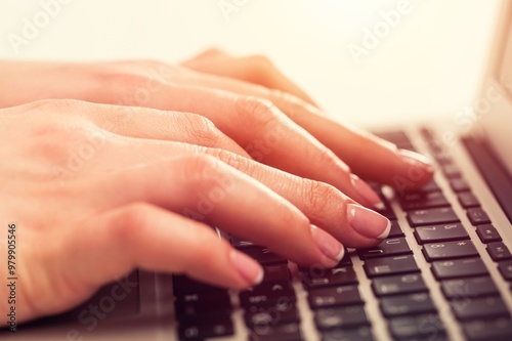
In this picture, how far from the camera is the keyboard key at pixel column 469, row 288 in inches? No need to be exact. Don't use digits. nine inches
